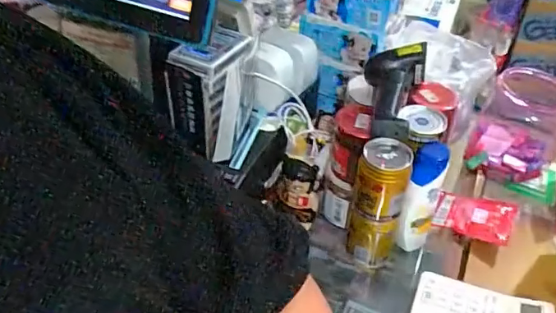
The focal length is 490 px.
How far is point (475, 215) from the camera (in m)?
0.72
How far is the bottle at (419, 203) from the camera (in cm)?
64.8
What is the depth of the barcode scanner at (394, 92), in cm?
64.3
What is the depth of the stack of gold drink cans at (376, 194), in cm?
62.7
